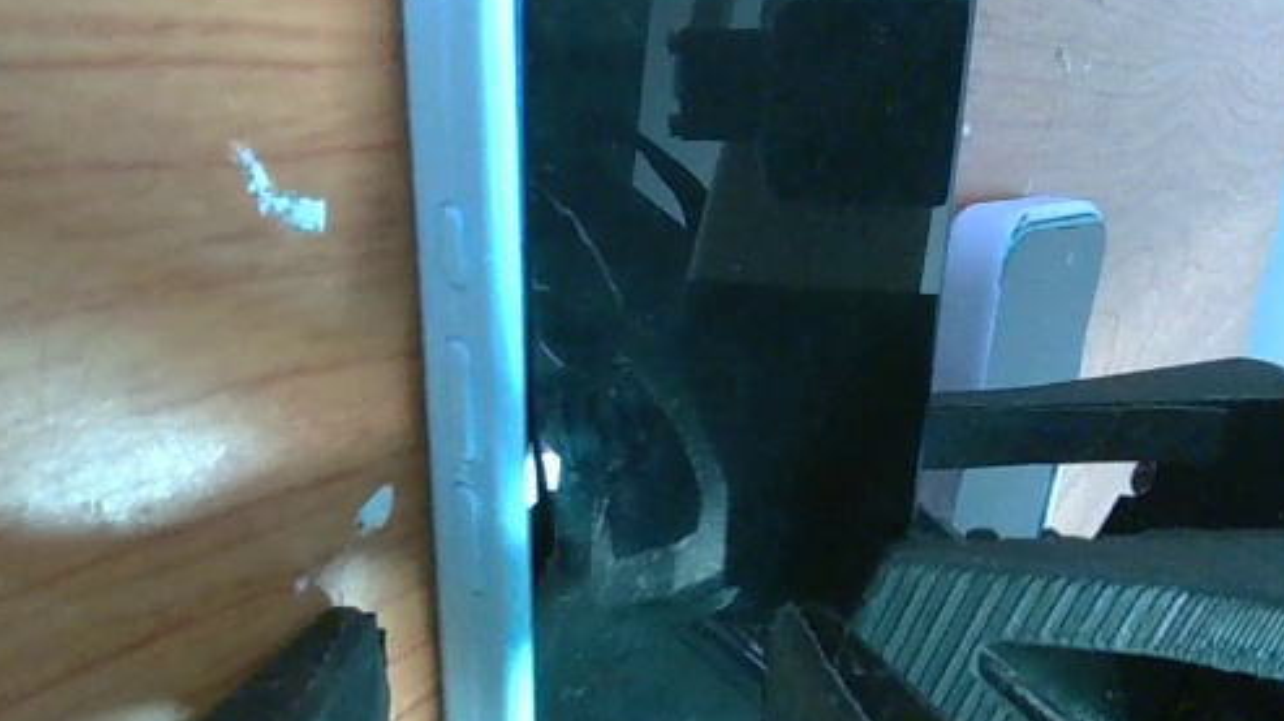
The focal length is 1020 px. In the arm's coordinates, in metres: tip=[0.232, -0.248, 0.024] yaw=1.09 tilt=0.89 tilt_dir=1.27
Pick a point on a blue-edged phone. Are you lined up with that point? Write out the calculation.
Blue-edged phone: at (688, 19)
Spot straight below the gripper: (537, 650)
Gap right in the image ~ 0.017 m
Gap up in the image ~ 0.058 m
Image right, in the arm's axes = (cos(yaw), sin(yaw)) = (cos(1.09), sin(1.09)) = (0.462, 0.887)
Image up, in the arm's axes = (-sin(yaw), cos(yaw)) = (-0.887, 0.462)
Move = gap right * image right + gap up * image up = 0.017 * (0.462, 0.887) + 0.058 * (-0.887, 0.462) = (-0.044, 0.042) m
Target = tip + move = (0.232, -0.248) + (-0.044, 0.042) = (0.188, -0.206) m
Distance to move = sqrt((-0.044)**2 + 0.042**2) = 0.061 m
Lined up (within 0.02 m)? 0.061 >= 0.02, so no
